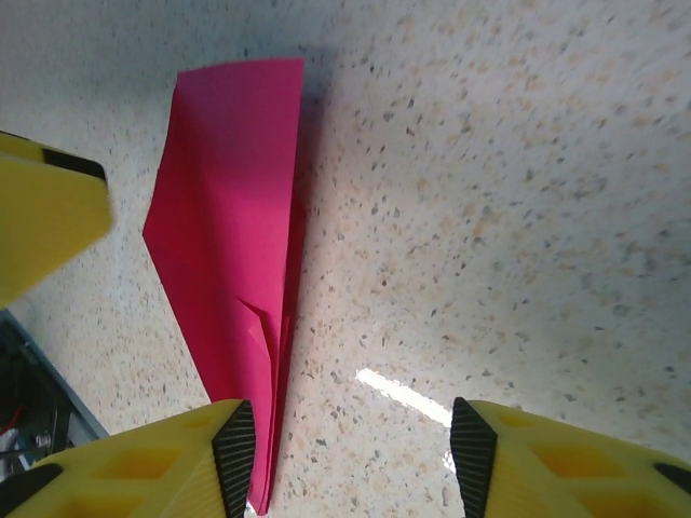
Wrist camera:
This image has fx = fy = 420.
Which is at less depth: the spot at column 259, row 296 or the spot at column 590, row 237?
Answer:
the spot at column 590, row 237
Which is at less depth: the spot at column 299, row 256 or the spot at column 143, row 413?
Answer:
the spot at column 299, row 256
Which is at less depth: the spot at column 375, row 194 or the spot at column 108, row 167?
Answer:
the spot at column 375, row 194
